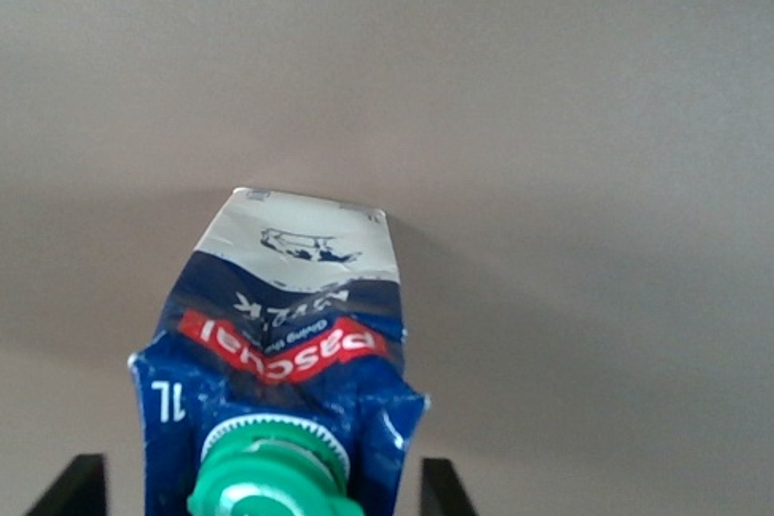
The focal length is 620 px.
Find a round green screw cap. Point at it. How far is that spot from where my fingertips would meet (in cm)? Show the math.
Where the fingertips would meet: at (269, 480), depth ~ 16.4 cm
Round green screw cap: at (271, 508), depth ~ 11.5 cm
Ahead = object depth - fingertip depth = 11.5 - 16.4 = -4.9 cm
Right of the fingertips ~ 0.4 cm
Down from the fingertips ~ -1.3 cm
Distance = sqrt(ahead**2 + right**2 + down**2) = sqrt((-4.9)**2 + 0.4**2 + (-1.3)**2) = 5.1 cm
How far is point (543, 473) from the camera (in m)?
0.337
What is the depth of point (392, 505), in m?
0.126
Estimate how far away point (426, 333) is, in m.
0.317
